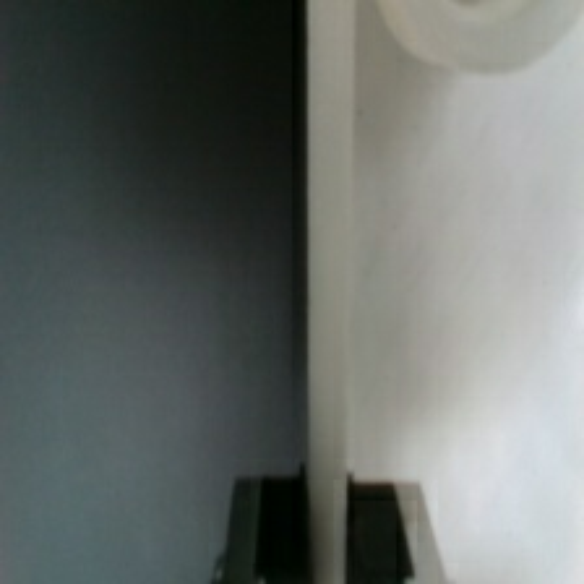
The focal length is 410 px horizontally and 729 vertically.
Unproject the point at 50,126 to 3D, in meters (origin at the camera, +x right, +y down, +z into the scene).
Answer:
(-0.057, -0.021, 0.095)

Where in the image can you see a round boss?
[475, 40]

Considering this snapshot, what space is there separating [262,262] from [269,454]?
0.097 feet

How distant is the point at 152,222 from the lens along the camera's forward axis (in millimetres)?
98

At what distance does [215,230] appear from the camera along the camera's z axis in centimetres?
9.7

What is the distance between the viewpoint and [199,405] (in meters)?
0.11

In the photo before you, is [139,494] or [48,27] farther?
[139,494]

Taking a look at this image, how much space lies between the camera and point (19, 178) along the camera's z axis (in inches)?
3.85

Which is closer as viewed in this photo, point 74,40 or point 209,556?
point 74,40

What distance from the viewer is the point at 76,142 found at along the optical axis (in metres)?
0.10

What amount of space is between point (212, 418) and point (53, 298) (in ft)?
0.14

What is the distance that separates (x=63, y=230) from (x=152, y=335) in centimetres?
2.5

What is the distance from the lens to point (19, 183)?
0.10 m

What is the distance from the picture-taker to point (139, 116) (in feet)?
0.31

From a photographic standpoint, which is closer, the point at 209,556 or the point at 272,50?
the point at 272,50

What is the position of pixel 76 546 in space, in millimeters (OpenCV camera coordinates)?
(-62, 41, 117)

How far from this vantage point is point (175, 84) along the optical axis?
9.2cm
